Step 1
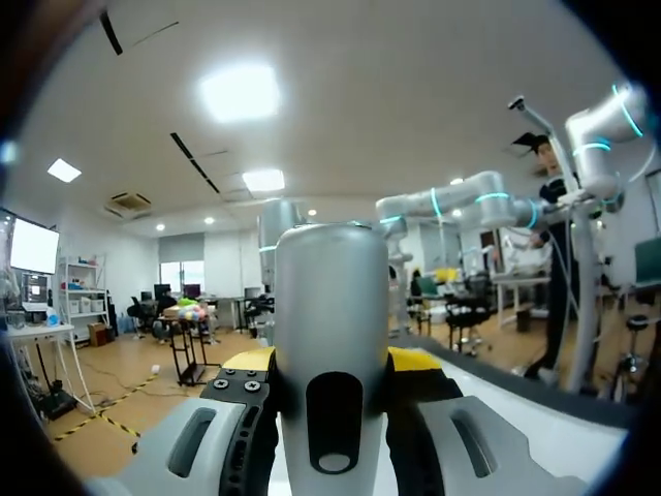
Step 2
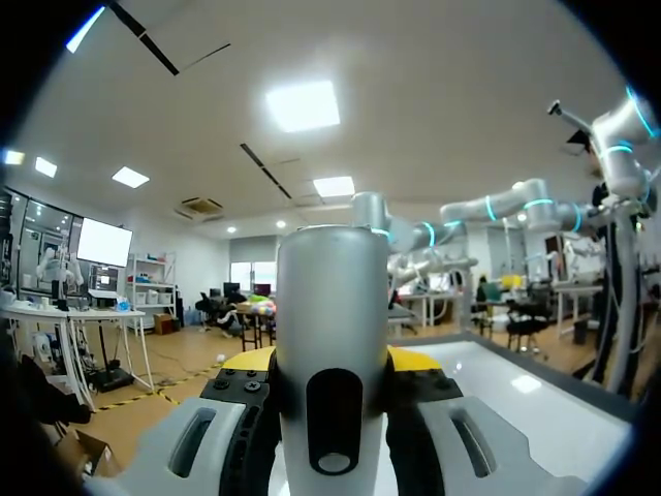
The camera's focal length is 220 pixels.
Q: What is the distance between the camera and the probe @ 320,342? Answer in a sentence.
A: The z-distance from the camera to the probe @ 320,342 is 0.07 metres.
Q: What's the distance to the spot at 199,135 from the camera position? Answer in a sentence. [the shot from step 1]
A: In camera coordinates, the spot at 199,135 has a depth of 1.78 metres.
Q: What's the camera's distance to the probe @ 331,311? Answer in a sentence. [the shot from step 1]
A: Looking through the camera, the probe @ 331,311 is about 0.07 metres away.
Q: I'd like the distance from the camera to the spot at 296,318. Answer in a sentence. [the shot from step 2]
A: The distance from the camera to the spot at 296,318 is 0.08 metres.
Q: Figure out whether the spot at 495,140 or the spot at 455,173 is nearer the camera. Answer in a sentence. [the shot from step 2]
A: Of the spot at 455,173 and the spot at 495,140, nearest the camera position is the spot at 495,140.
